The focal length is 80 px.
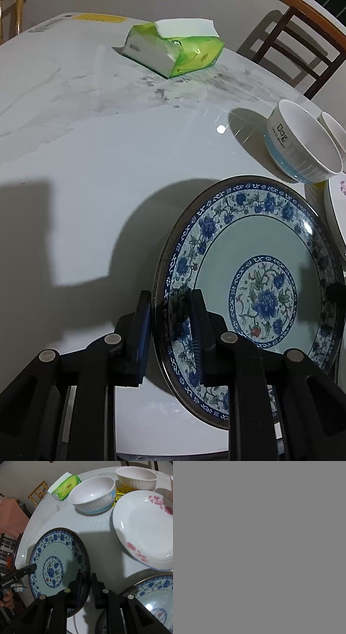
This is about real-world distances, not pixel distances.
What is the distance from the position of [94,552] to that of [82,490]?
0.171m

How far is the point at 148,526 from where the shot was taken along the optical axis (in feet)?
0.410

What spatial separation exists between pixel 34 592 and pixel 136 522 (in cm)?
30.0

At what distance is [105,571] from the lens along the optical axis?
14.0 centimetres

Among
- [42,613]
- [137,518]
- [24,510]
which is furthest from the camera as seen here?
[24,510]

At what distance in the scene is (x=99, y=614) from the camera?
114 mm

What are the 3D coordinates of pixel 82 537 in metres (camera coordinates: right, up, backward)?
(-0.009, 0.024, -0.188)

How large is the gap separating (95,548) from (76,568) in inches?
2.22

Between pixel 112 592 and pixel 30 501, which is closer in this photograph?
pixel 112 592

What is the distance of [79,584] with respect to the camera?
8.8 centimetres

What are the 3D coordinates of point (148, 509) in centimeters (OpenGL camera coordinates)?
(13.8, 8.8, -13.1)

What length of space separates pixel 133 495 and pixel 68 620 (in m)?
0.324

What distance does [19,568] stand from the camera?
34.0 cm

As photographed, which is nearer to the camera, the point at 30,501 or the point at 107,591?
the point at 107,591

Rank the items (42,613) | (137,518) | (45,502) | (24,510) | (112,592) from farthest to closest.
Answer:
(24,510) → (45,502) → (137,518) → (112,592) → (42,613)

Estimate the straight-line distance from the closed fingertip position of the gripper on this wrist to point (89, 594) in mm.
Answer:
45

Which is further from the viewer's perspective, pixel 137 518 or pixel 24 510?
pixel 24 510

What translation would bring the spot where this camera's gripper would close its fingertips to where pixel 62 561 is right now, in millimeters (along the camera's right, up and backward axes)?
(-50, 17, -35)

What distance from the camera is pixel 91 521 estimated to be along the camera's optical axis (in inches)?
7.48

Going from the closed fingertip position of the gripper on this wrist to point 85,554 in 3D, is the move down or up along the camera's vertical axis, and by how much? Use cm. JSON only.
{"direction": "up", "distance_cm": 3.5}

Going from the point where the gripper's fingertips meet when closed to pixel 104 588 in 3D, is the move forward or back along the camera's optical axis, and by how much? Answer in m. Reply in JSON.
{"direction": "back", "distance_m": 0.047}

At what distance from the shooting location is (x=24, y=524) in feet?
5.235

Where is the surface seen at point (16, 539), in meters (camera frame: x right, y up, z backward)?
(-2.007, 0.285, -1.710)

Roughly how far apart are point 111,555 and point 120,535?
0.042 m

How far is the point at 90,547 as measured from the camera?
17.0cm

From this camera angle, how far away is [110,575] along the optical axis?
0.438 ft

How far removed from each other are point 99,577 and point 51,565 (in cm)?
11.0
